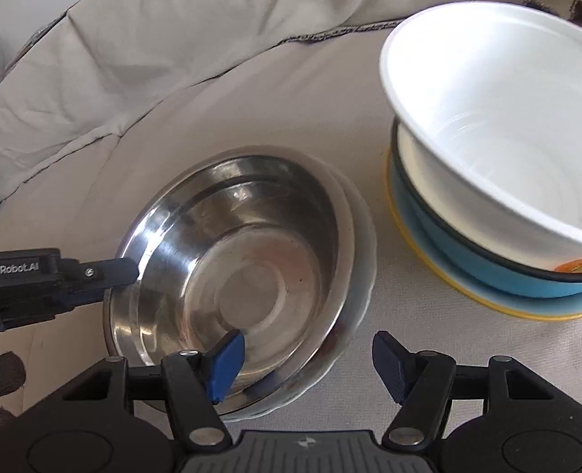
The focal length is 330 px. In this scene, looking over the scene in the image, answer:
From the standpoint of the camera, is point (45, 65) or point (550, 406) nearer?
point (550, 406)

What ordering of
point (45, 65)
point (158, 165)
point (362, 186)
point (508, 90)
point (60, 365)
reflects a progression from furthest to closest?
1. point (45, 65)
2. point (158, 165)
3. point (60, 365)
4. point (362, 186)
5. point (508, 90)

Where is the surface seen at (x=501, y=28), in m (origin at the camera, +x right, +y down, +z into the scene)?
(0.108, -0.112, 0.128)

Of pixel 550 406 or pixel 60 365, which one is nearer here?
pixel 550 406

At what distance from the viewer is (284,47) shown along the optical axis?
1.512ft

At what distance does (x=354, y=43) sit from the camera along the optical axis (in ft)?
1.322

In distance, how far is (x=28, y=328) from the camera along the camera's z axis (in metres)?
0.373

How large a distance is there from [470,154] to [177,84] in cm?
53.9

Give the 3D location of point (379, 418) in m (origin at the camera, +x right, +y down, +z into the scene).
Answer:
(0.050, 0.104, 0.169)

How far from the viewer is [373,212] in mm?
236

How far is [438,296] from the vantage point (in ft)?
0.623

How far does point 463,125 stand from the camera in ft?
0.553

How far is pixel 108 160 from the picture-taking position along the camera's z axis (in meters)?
0.551

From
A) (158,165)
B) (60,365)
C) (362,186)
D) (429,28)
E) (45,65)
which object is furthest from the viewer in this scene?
(45,65)

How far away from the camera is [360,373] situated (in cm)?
18.6

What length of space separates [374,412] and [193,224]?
15.7 centimetres

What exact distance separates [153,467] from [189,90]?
558mm

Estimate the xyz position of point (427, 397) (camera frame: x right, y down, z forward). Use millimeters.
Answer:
(31, 36, 66)

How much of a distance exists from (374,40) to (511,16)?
1.019 feet

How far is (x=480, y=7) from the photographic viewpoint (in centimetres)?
12.3

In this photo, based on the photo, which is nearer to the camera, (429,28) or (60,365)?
(429,28)

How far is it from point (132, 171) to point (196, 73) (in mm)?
228

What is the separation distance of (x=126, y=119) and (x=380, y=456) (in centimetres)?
71.6
